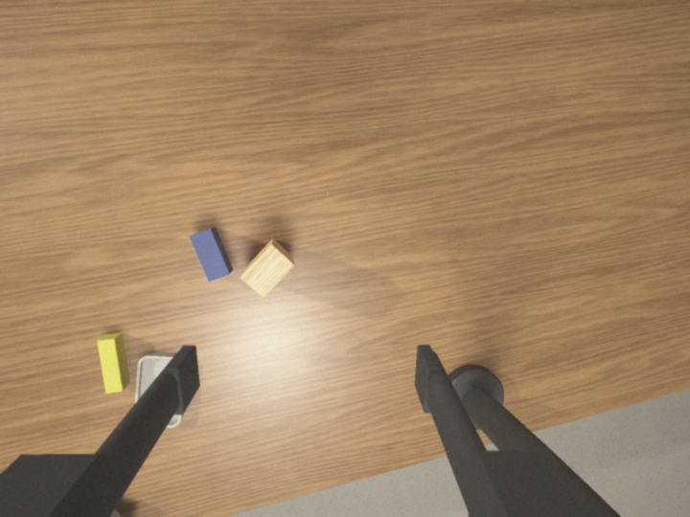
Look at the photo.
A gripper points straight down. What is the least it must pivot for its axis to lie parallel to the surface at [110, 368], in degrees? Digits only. 90
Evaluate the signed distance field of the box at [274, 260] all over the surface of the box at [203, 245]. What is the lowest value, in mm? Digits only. 16
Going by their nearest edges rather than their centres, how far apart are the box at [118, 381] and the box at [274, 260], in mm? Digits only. 164
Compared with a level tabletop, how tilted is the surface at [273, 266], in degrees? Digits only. 0
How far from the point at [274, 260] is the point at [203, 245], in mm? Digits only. 92
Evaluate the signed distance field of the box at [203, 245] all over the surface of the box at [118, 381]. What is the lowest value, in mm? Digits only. 124
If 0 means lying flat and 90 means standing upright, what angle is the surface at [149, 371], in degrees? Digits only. 0
